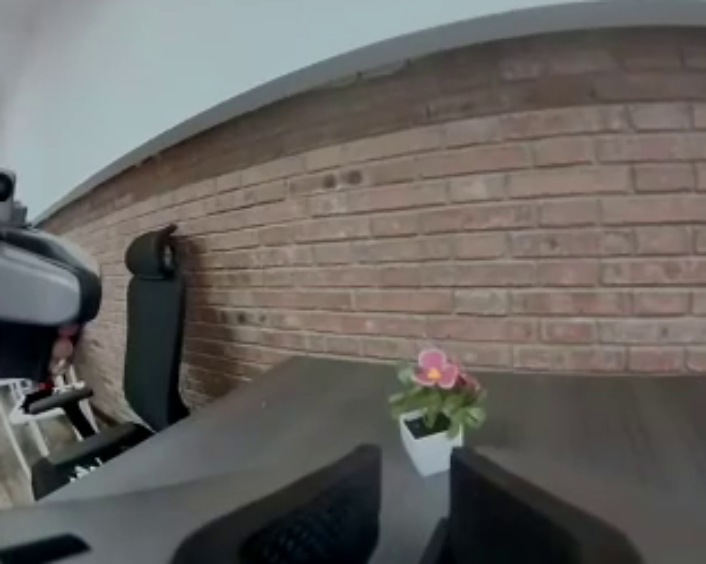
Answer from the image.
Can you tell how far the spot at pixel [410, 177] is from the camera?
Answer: 716 mm
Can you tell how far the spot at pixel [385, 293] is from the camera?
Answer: 796 mm
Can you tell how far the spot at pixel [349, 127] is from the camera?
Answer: 772 mm
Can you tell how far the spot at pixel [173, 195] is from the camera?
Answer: 1192 mm
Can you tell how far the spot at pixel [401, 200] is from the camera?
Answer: 735 mm
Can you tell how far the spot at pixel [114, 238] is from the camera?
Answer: 1526 mm
